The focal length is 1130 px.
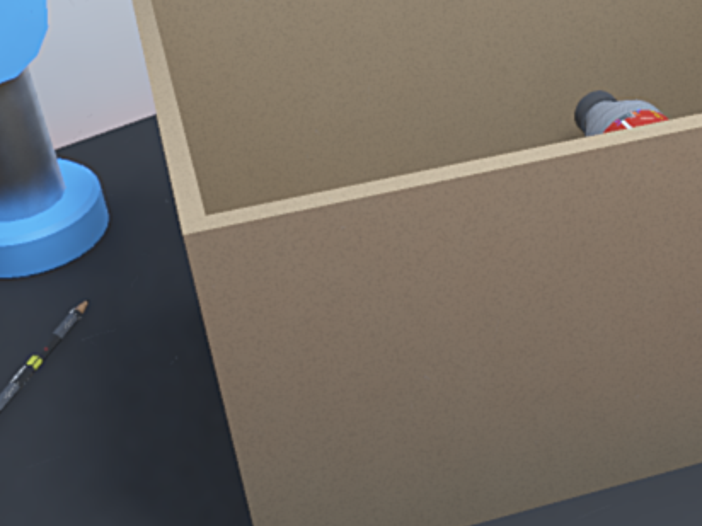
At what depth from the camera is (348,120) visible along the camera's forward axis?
736 millimetres

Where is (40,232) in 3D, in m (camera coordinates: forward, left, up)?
(0.820, 0.217, 0.021)

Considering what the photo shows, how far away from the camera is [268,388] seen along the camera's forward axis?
0.517m

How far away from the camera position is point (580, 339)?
0.545 metres

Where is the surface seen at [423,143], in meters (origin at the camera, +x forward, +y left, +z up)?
(0.759, -0.048, 0.079)

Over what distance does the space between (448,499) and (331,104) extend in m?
0.271

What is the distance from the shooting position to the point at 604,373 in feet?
1.846

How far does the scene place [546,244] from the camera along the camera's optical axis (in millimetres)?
507

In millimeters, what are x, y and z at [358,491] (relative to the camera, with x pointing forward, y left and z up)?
(569, -4, -115)

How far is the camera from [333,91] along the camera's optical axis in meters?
0.722

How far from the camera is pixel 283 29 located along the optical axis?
2.271ft

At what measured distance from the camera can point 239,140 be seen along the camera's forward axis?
72.7 cm

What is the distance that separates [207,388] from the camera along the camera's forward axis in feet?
2.355
